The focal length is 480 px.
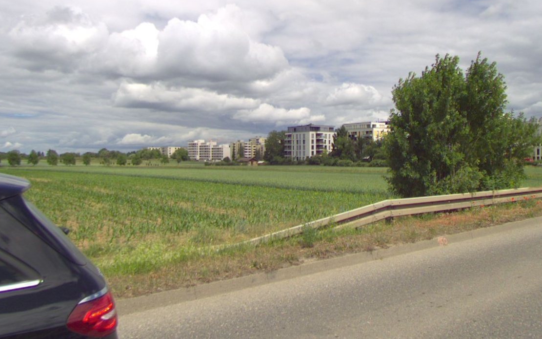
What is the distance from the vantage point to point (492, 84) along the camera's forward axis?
425 inches

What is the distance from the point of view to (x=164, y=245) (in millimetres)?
13496

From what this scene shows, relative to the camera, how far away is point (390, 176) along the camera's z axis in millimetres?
11014

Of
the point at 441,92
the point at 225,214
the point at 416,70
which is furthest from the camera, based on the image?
the point at 225,214

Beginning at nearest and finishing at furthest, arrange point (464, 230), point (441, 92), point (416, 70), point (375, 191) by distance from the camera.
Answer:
point (464, 230), point (441, 92), point (416, 70), point (375, 191)

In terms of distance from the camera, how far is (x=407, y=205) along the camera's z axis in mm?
9296

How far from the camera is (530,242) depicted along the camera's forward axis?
337 inches

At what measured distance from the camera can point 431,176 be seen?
1130cm

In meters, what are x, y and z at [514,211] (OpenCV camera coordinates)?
(5.47, 0.90, 11.03)

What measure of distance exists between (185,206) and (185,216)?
8.09 m

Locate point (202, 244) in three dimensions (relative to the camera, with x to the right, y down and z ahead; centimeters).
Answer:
(-200, 209, 1406)

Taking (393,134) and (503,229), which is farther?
(393,134)

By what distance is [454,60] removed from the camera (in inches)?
411

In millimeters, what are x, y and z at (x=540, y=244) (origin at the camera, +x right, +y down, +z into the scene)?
(4514, 1215, 8261)

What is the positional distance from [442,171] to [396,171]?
1.08m

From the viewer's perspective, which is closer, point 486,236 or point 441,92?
point 486,236

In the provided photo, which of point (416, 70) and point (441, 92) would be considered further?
point (416, 70)

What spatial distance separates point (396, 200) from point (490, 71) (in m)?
4.12

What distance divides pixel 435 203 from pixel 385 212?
165 cm

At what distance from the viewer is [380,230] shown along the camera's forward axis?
8.00 meters

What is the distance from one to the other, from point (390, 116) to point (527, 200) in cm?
425

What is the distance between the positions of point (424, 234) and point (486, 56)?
4.75 meters

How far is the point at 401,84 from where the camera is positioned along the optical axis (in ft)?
38.3
